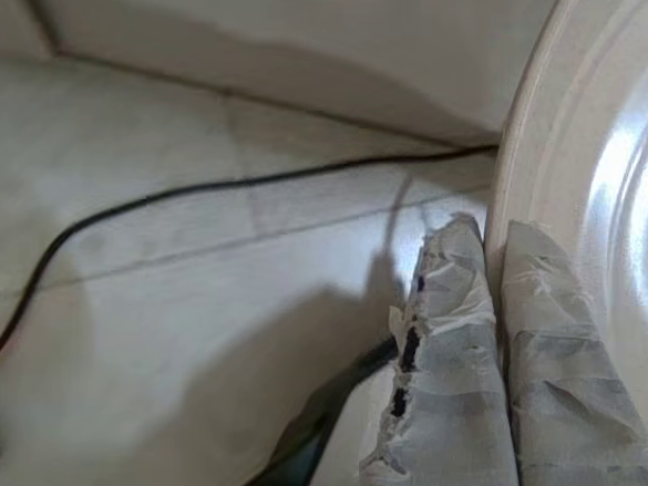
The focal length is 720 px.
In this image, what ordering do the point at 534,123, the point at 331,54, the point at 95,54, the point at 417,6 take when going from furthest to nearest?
the point at 95,54, the point at 331,54, the point at 417,6, the point at 534,123

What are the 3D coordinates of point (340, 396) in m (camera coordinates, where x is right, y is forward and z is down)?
(0.014, 0.572, 0.122)

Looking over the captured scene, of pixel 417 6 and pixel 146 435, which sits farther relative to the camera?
pixel 146 435

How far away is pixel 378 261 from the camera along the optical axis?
2.674ft

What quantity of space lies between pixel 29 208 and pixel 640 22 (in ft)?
2.31

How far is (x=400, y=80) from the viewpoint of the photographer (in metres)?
0.59

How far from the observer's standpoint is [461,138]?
749mm

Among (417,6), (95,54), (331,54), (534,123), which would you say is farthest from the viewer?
(95,54)

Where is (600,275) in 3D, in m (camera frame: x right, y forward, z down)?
(0.061, 0.152, 0.007)

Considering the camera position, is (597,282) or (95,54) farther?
(95,54)

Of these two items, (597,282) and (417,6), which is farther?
(417,6)

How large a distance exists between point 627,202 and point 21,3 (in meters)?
0.55

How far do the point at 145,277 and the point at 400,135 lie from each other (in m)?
0.31

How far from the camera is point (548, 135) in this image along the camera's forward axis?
0.454ft

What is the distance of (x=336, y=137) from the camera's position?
2.662ft

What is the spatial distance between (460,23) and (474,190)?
392 mm

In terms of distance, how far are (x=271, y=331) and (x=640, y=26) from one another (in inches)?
26.44

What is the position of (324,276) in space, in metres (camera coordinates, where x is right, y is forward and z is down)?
(0.003, 0.803, 0.037)

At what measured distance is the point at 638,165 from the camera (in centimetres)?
15.2

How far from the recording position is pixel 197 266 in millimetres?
780

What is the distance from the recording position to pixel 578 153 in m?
0.14

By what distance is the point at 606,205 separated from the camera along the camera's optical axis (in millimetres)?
151

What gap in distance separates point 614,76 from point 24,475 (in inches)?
29.26
